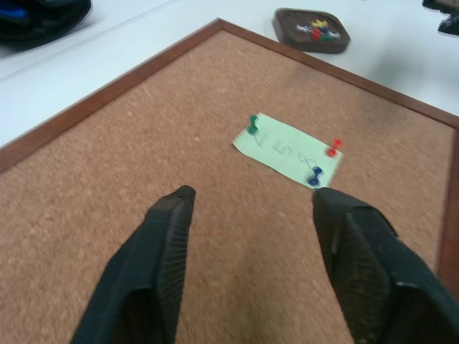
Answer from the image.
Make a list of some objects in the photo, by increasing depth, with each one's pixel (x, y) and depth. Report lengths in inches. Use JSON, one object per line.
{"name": "cork board", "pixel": [256, 273], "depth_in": 6.3}
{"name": "blue push pin", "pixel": [313, 180], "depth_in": 7.9}
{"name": "green paper note", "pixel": [282, 147], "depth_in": 8.7}
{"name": "red push pin", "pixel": [332, 151], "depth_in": 8.8}
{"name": "green push pin", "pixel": [252, 129], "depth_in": 8.9}
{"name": "black plastic object", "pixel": [24, 24], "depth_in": 10.9}
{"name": "red push pin", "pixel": [316, 34], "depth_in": 13.4}
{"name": "yellow push pin", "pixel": [316, 24], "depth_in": 14.0}
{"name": "dark brown tray", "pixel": [285, 22], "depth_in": 14.0}

